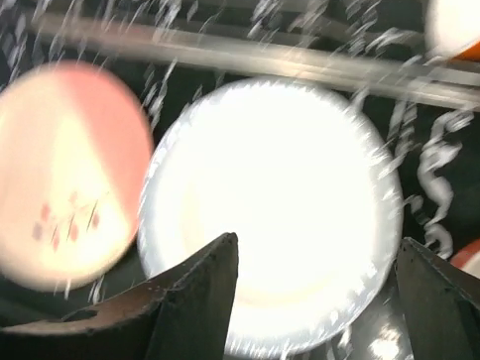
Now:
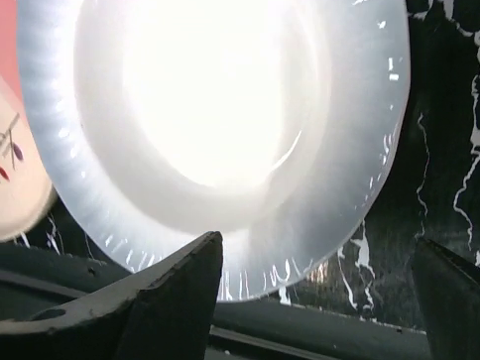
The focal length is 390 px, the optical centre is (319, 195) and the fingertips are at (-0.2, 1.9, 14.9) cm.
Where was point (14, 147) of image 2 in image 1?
[95, 215]
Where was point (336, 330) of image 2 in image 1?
out of view
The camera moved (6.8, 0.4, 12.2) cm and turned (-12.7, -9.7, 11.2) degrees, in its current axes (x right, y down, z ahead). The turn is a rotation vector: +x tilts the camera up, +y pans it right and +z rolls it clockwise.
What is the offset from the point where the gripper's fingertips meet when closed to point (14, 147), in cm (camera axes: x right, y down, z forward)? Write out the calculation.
Same point in image 1: (95, 215)
Lens distortion: small
Corrected for the turn = (95, 215) rotated by (12.7, 9.7, -11.2) degrees = (174, 164)
Parallax in x = 174 − 14 = 160 px
Pixels from centre = 174 − 319 = -145 px
Depth = (focal length × move right − pixels from centre × move ahead) / parallax = (390 × 6.8 − (-145) × 12.2) / 160 = (2652 − (-1769)) / 160 = 4421 / 160 = 27.6 cm
Right of the camera ≈ -21.9 cm
Down from the camera ≈ -3.5 cm
From the fingertips = (right, down, depth) − fingertips = (-21.9, -3.5, 27.6) − (-0.2, 1.9, 14.9) = (-21.7, -5.4, 12.7) cm
Between the fingers? no
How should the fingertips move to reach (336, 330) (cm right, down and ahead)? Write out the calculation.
Same point in image 1: out of view, so can't triangulate
Estimated depth ≈ 22.0 cm
Right of the camera = (x − centre x) × depth / focal length = (336 − 319) × 22.0 / 390 = 1.0 cm
Down from the camera = (y − centre y) × depth / focal length = (330 − 195) × 22.0 / 390 = 7.6 cm
From the fingertips = (right, down, depth) − fingertips = (1.0, 7.6, 22.0) − (-0.2, 1.9, 14.9) = (1.2, 5.7, 7.1) cm
Between the fingers? no
